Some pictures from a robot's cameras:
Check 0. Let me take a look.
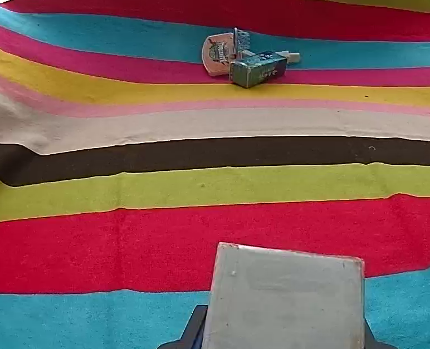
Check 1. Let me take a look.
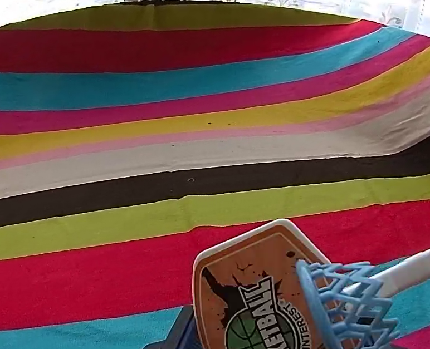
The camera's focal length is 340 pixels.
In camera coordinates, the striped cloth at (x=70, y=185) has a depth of 31.8cm.
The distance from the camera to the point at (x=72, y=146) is 38.1cm.
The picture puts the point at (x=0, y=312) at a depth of 19.6cm.
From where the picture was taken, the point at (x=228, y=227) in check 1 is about 27.0cm away.
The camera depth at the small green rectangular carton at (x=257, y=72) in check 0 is 38.3cm.
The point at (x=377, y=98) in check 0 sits 37.3cm from the camera.
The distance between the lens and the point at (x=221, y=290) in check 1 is 10.3cm.
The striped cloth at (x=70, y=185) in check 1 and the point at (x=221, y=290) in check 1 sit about 26.1cm from each other.
